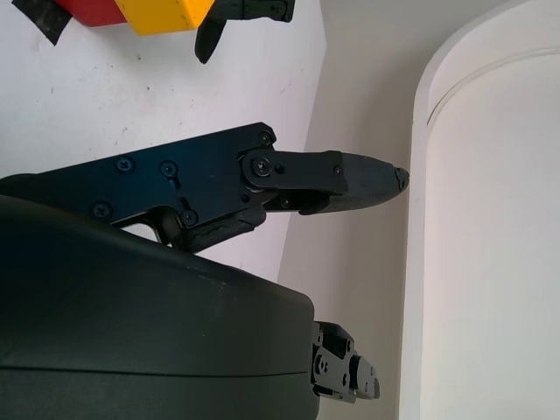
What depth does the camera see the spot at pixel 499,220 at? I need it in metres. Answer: 0.656 metres
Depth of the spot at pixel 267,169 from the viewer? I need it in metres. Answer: 0.089 metres
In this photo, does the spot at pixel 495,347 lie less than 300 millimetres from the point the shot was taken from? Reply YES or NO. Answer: NO
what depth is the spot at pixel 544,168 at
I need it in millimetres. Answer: 669 millimetres
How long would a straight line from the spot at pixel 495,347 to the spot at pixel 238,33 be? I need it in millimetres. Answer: 643 millimetres
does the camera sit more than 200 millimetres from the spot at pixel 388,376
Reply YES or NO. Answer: YES
